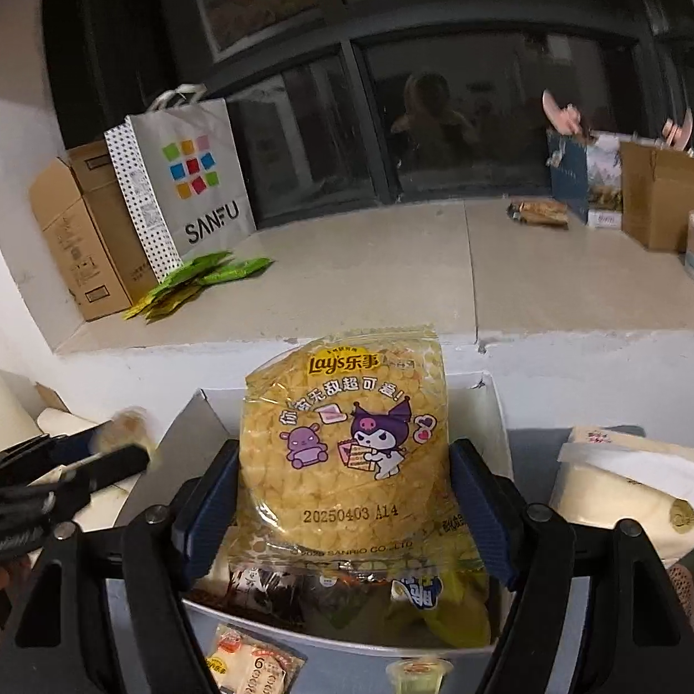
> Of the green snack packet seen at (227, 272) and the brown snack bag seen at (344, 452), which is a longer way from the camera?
The green snack packet
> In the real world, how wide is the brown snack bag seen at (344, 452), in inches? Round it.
Around 3 inches
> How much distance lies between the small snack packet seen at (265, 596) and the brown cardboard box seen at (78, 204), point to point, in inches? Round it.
Around 29 inches
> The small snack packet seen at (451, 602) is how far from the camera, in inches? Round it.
Around 6 inches
